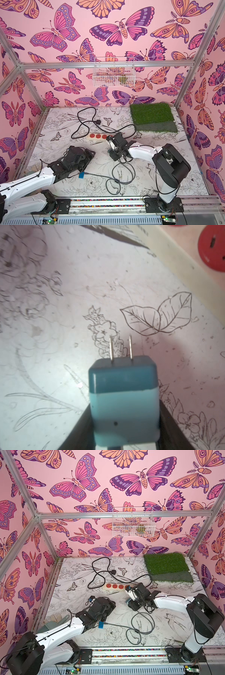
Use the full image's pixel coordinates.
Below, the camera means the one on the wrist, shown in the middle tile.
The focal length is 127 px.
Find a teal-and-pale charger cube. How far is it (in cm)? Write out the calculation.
Position in the image: (124, 400)
Endpoints: (89, 394), (158, 390)
Span in the image = √((158 − 89)² + (394 − 390)²) = 69 px
Real span ≈ 4.0 cm
Depth = focal length × real span / span in the image = 127 × 4.0 / 69 = 7.4 cm
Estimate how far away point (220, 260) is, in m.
0.086
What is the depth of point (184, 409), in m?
0.113
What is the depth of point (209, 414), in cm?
11.1
